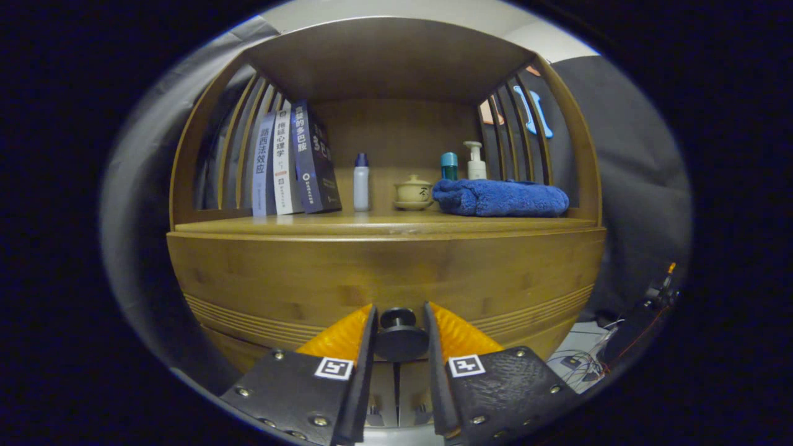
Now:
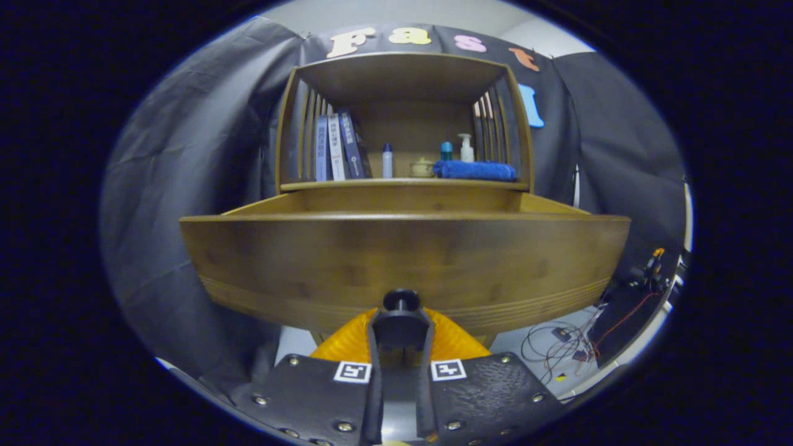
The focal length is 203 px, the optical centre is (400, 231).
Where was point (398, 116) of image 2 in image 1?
[379, 117]
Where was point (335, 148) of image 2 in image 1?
[280, 159]
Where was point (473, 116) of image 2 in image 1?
[479, 120]
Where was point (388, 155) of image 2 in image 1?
[362, 171]
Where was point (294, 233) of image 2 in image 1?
moved
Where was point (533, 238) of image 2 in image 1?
moved
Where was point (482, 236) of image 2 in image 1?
moved
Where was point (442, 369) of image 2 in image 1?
on the gripper
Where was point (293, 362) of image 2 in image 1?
on the gripper
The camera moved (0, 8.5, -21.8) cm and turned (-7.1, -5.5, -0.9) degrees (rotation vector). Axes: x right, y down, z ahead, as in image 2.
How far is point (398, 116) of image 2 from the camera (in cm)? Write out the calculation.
In image 1: (379, 117)
Lens distortion: too large to triangulate
Depth by eye ≈ 63.0 cm
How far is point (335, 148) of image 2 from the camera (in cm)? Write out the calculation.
In image 1: (280, 159)
Lens distortion: too large to triangulate
Depth by eye ≈ 51.6 cm
